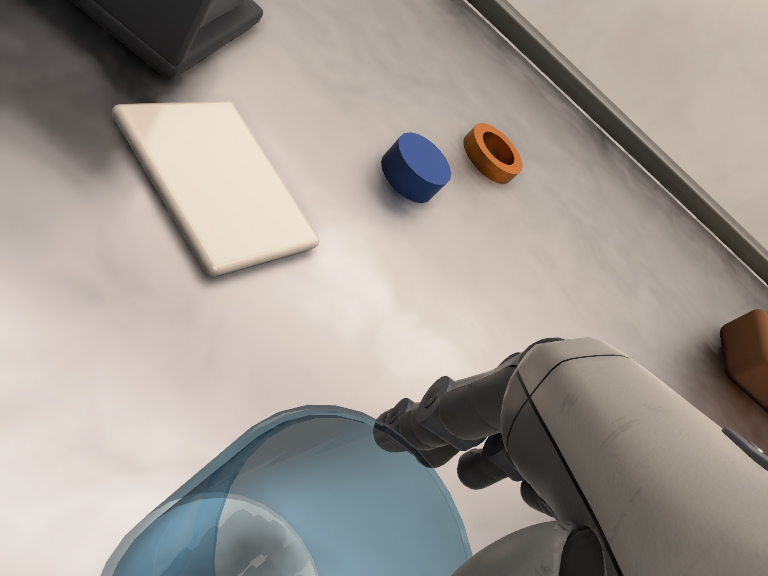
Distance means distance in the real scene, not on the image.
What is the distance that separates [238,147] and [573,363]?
10.15 inches

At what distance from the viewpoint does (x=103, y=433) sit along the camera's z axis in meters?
0.23

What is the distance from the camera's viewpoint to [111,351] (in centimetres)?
24.5

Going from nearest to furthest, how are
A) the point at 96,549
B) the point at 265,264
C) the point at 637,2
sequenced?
the point at 96,549, the point at 265,264, the point at 637,2

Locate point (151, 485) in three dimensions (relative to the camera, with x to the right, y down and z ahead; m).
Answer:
(-0.084, 0.071, 0.228)

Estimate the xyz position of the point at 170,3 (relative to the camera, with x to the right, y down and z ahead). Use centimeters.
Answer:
(-10.6, -14.1, 31.2)

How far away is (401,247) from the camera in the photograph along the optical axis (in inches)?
15.20

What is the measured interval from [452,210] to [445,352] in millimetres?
124

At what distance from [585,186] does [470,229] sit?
0.21 m

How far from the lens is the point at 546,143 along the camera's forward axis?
600 millimetres

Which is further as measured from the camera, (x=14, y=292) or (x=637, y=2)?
(x=637, y=2)

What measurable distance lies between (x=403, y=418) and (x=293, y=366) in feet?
0.36

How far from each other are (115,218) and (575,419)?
0.765 ft

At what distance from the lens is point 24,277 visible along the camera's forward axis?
9.47 inches

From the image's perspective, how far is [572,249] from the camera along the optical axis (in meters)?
0.52

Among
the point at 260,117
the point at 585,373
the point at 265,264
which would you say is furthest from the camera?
the point at 260,117

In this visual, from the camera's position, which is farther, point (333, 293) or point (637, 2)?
point (637, 2)

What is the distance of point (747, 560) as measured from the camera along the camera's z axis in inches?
2.78

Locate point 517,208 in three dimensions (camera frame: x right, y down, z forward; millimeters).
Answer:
(106, -63, 499)

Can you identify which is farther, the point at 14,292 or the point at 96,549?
the point at 14,292

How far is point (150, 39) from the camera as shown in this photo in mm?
328

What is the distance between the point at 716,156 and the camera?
2559 millimetres

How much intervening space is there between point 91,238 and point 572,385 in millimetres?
221
